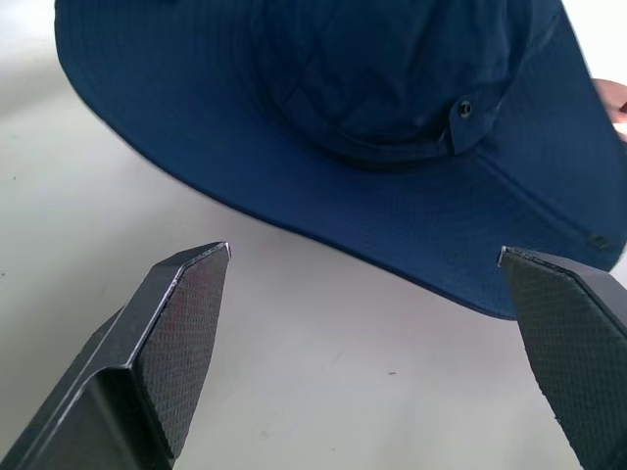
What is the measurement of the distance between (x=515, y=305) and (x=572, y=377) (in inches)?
1.00

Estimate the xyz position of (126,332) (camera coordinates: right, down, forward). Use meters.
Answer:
(-0.029, 0.016, 0.061)

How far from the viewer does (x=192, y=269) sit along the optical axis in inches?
3.07

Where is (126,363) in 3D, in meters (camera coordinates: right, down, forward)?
(-0.026, 0.019, 0.056)

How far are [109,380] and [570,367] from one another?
0.263 feet

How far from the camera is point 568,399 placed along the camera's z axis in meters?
0.073

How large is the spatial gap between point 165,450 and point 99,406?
0.016 metres

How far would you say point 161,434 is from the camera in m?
0.063

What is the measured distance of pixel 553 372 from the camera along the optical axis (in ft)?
0.256

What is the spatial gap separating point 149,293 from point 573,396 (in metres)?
0.080

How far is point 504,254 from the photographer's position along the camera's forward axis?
100mm

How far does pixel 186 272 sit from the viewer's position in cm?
7.6

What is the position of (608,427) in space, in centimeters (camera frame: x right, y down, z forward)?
(5.1, 3.3, 6.5)

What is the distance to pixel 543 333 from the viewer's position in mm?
82

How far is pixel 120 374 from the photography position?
0.056 metres

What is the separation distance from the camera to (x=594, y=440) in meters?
0.066
